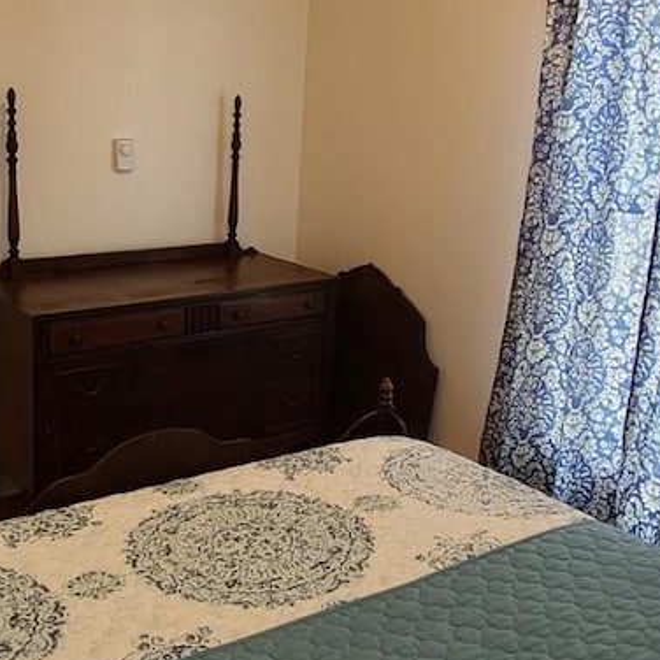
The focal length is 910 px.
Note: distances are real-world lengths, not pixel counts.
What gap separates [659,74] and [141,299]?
1.58 meters

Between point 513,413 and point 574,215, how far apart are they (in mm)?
631

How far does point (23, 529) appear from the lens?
165 cm

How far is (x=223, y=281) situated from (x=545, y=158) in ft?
3.67

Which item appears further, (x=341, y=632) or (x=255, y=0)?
(x=255, y=0)

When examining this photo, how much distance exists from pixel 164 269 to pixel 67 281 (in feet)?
1.23

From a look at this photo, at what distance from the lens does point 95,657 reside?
1310 mm

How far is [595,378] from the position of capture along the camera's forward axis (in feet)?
8.55

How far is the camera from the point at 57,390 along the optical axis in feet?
8.59

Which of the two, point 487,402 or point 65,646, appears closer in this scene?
point 65,646

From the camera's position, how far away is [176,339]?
2.84 meters

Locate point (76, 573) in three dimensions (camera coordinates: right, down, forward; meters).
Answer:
(-0.43, 0.41, 1.52)

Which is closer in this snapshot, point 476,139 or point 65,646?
point 65,646

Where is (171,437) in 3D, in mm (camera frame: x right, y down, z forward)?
(-353, 239, 2003)

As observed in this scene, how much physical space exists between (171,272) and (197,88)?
0.69m

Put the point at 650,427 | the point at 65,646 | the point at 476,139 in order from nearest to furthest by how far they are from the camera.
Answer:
the point at 65,646 < the point at 650,427 < the point at 476,139

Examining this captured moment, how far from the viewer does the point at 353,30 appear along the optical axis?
332 cm

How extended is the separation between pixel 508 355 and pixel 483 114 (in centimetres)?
77

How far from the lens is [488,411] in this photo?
2.90 meters

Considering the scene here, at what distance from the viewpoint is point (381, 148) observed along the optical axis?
10.7ft

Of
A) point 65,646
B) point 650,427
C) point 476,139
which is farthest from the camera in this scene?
point 476,139

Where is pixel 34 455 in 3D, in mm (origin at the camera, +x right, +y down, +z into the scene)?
(-868, 368, 2624)

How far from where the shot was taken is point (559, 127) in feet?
8.47
